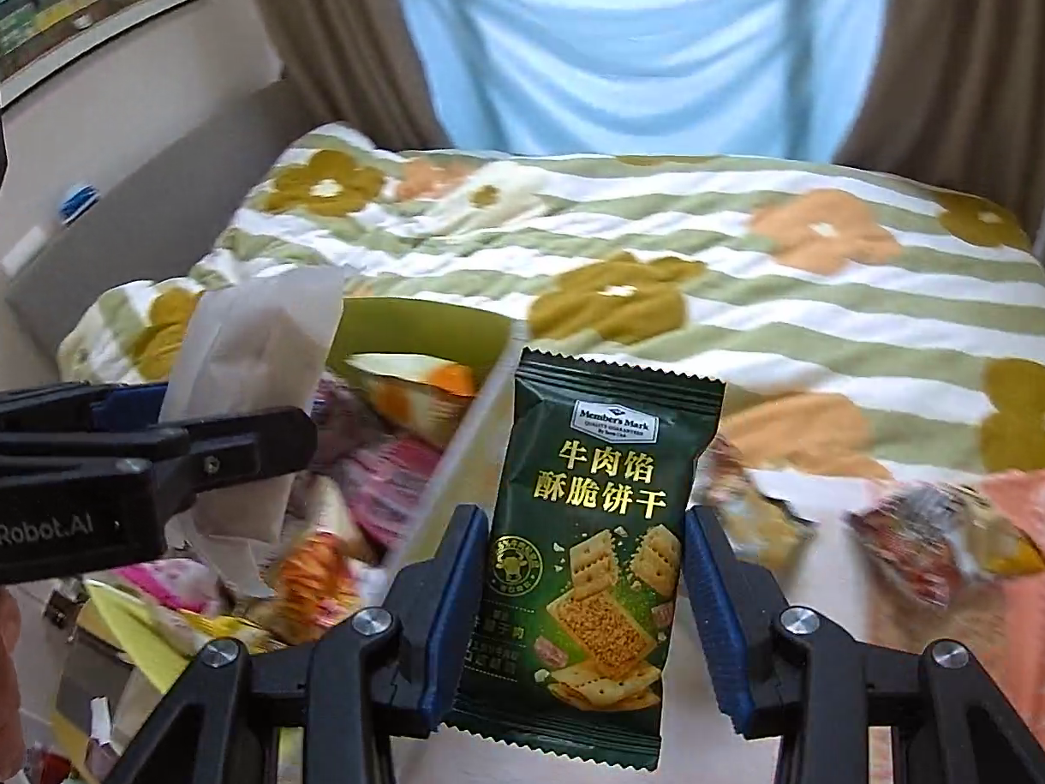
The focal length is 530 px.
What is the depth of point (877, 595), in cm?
26.6
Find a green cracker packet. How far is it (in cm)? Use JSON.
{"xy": [567, 655], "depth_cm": 9.9}
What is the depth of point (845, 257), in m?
0.746
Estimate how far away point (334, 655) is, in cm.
6.5
